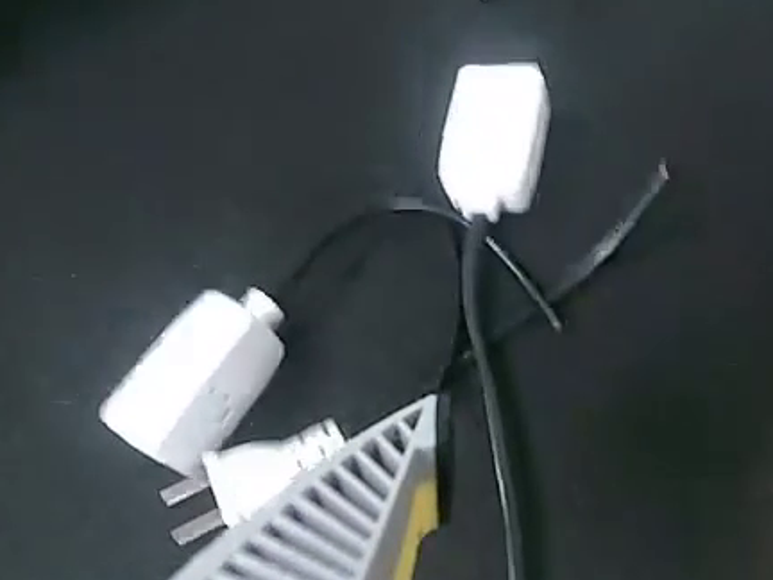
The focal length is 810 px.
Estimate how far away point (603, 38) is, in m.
0.268
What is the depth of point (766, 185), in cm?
23.6
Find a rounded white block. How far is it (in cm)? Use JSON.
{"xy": [197, 378], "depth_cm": 22.5}
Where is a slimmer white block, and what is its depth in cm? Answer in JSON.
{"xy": [494, 135], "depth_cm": 24.7}
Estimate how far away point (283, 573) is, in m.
0.088
